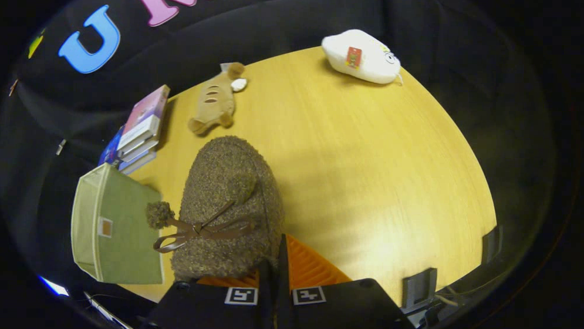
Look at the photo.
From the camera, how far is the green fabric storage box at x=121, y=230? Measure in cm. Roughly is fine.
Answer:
23 cm.
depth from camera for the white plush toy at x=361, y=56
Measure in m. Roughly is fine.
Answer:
0.32 m.
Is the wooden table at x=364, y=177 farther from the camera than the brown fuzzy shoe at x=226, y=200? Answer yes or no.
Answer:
Yes.
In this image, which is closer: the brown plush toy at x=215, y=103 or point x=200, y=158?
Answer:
Point x=200, y=158.
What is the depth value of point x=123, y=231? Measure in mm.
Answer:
232 mm.
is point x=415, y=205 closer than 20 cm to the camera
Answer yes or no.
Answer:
No.
